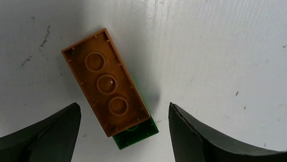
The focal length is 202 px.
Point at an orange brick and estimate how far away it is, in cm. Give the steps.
Position in the image: (107, 83)
Edge pixels: (83, 40), (128, 128)
Apparent size = √((128 − 83)² + (128 − 40)²) = 99 px
Physical size ≈ 6.3 cm
Depth = focal length × physical size / apparent size = 202 × 6.3 / 99 = 12.9 cm
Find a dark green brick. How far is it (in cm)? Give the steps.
Position in the image: (135, 136)
Edge pixels: (116, 144), (155, 124)
Apparent size = √((155 − 116)² + (144 − 124)²) = 44 px
Physical size ≈ 3.2 cm
Depth = focal length × physical size / apparent size = 202 × 3.2 / 44 = 14.7 cm
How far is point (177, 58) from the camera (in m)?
0.154
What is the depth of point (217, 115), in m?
0.191
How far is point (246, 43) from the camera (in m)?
0.156
